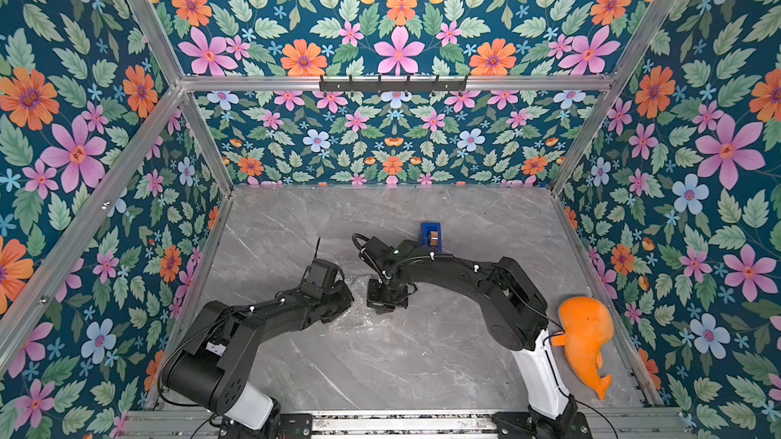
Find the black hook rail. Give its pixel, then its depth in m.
(379, 85), 0.936 m
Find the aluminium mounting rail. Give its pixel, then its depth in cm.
(140, 433), 76.7 cm
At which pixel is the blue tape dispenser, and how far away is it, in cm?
(434, 233), 100.8 cm
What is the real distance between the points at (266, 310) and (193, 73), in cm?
73.8
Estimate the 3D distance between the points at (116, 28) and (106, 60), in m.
0.09
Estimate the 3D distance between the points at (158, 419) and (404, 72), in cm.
104.3
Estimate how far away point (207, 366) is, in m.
0.46
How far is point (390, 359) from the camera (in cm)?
85.6
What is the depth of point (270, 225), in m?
1.12
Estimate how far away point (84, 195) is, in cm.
67.4
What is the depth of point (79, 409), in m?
0.66
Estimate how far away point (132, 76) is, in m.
0.80
